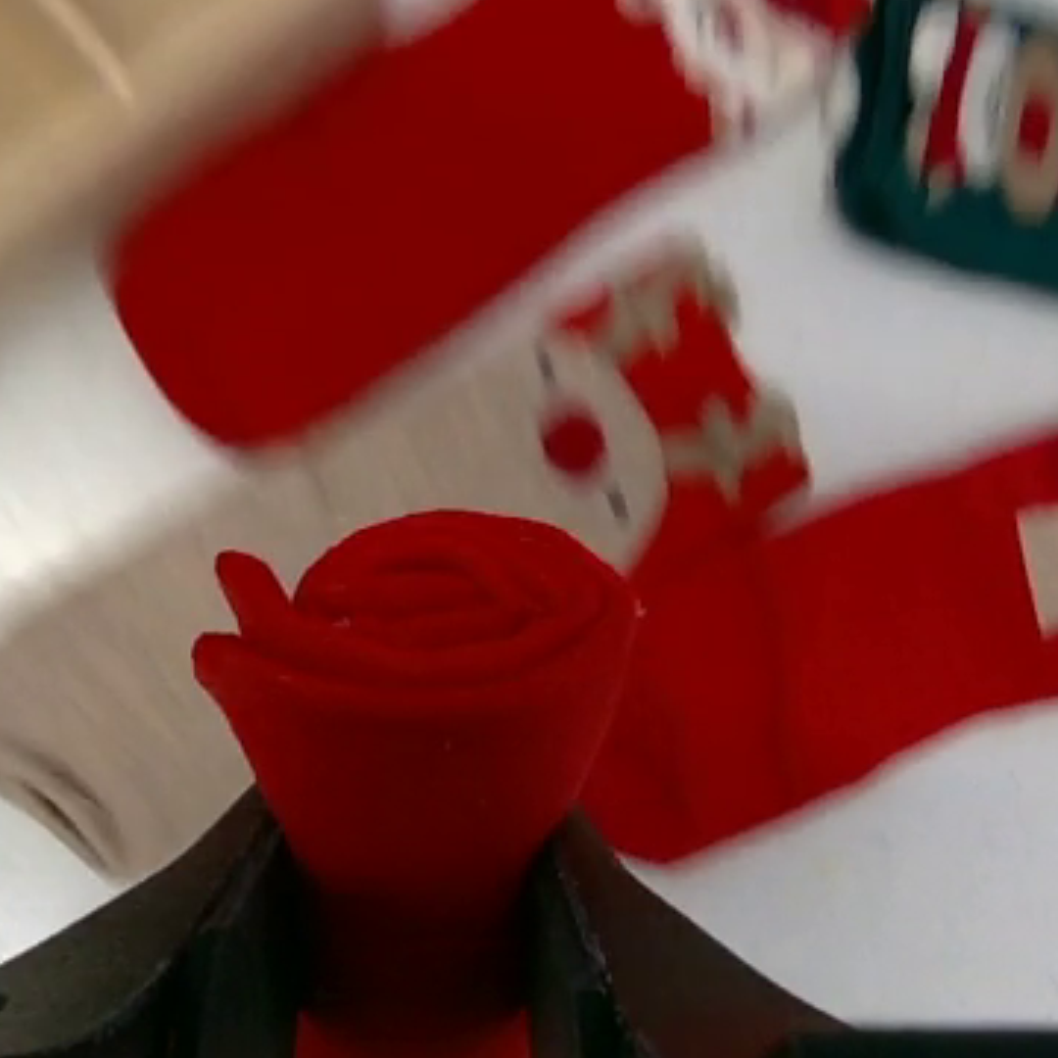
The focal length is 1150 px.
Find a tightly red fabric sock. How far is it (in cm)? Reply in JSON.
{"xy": [1018, 577], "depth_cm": 33.8}
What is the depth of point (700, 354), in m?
0.325
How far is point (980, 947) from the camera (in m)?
0.359
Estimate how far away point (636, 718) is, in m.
0.323
